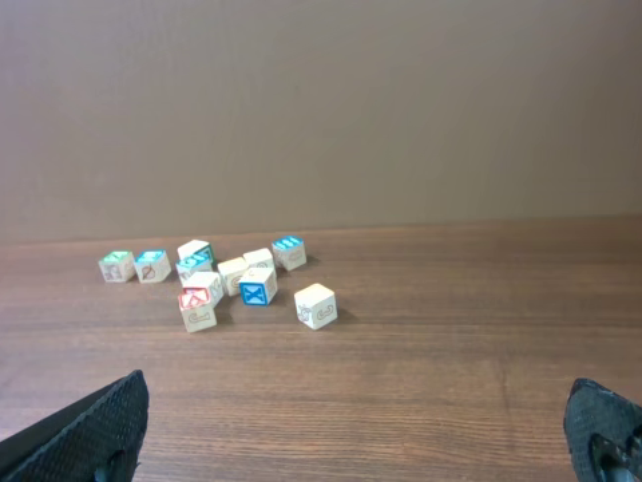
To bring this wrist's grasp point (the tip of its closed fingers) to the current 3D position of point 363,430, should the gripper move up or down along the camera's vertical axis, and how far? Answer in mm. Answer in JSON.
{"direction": "down", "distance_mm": 100}

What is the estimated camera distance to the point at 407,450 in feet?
0.939

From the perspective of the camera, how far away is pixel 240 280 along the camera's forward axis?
0.471 metres

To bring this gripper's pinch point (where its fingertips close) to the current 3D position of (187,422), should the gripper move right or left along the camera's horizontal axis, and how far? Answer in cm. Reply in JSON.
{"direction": "left", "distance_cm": 10.8}

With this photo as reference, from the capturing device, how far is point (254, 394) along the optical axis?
35.5cm

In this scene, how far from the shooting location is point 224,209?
26.12 inches

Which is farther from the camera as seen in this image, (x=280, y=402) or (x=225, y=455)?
(x=280, y=402)

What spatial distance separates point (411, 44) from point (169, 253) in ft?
1.400

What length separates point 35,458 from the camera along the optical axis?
0.218 ft

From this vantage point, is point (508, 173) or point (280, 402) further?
point (508, 173)

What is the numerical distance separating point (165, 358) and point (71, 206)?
1.359ft

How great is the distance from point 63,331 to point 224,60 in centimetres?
36.7

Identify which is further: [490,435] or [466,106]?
[466,106]

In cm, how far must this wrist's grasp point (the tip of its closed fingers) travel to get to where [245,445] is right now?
25.0

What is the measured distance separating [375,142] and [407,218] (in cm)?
12.0

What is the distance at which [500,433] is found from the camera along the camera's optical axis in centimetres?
28.6

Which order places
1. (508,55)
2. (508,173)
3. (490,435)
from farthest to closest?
1. (508,173)
2. (508,55)
3. (490,435)

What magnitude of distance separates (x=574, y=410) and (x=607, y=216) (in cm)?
58.5

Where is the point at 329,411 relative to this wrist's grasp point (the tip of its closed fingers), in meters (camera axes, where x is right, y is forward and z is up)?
(-0.001, 0.232, -0.094)

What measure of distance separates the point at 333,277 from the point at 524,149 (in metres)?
0.301

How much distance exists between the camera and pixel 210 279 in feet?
1.568

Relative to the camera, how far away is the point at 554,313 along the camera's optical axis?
1.281 ft

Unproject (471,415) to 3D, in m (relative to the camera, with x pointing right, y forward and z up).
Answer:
(0.108, 0.304, -0.126)

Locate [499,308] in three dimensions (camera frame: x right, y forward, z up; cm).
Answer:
(17.5, 41.1, -6.6)

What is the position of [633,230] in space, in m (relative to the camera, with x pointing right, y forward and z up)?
(0.396, 0.515, 0.013)

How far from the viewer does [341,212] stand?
63.2 centimetres

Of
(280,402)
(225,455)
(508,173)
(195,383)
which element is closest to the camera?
(225,455)
